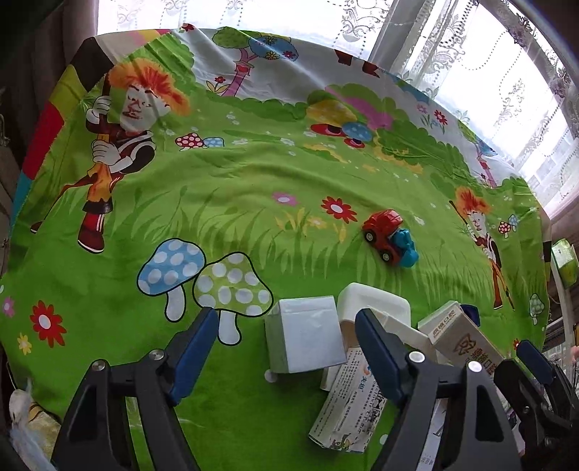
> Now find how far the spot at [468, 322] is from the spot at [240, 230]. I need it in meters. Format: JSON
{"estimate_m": 0.188}
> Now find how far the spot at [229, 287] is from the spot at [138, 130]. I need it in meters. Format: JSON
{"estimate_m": 0.217}
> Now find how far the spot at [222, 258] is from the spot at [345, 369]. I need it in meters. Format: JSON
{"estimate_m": 0.119}
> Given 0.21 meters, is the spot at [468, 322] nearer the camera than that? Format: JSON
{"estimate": true}
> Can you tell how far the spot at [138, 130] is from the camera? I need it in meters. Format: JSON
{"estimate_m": 0.193}
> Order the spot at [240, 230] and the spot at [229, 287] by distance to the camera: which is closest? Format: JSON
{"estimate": "spot at [229, 287]"}
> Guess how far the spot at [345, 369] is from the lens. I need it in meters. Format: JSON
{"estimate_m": 0.131}
